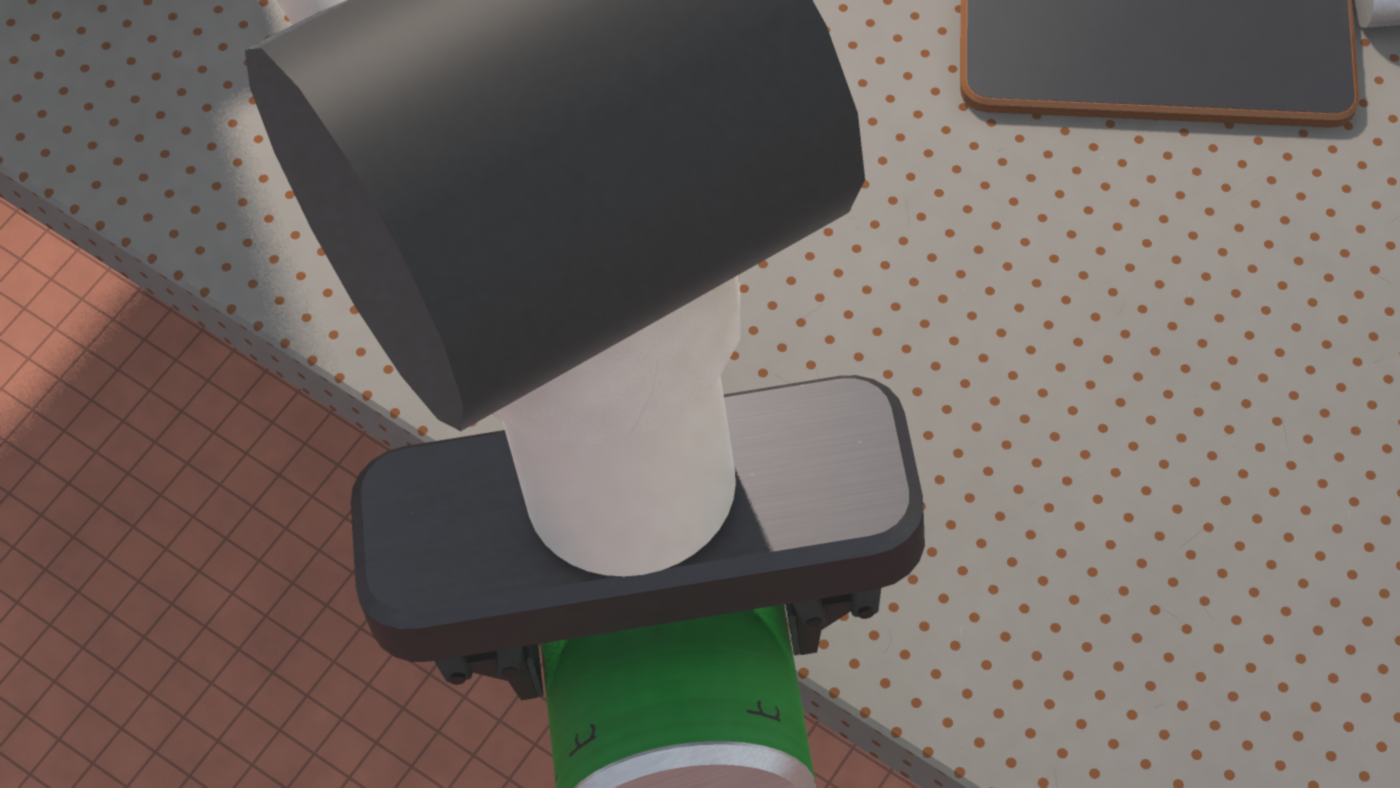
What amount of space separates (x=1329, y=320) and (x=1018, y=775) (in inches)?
8.09

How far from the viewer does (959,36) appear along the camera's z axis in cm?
95.7

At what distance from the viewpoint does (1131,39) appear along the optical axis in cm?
94.7

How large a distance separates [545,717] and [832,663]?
0.749 m

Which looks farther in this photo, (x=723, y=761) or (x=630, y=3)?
(x=723, y=761)

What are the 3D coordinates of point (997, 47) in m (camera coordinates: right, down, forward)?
(0.110, -0.128, 0.945)

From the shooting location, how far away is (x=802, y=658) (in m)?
0.847

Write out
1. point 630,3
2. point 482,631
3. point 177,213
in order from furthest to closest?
point 177,213 → point 482,631 → point 630,3

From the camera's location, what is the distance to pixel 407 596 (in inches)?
26.64

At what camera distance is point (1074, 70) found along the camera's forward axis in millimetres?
941

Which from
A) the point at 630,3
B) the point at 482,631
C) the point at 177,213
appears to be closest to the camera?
the point at 630,3

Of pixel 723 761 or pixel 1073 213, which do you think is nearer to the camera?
pixel 723 761

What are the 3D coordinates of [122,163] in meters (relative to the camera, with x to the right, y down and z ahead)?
(-0.211, -0.084, 0.933)

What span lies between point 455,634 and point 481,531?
2.8 cm

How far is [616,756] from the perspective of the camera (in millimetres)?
706

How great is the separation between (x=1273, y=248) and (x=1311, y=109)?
0.187ft

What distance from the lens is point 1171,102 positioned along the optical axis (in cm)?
93.5

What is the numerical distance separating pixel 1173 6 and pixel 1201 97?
0.041 metres

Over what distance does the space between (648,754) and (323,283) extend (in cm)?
27.7

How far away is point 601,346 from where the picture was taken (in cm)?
56.2

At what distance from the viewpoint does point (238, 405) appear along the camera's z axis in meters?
1.670

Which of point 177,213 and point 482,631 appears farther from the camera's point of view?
point 177,213

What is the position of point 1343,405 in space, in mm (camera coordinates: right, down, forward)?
(224, 4, 889)
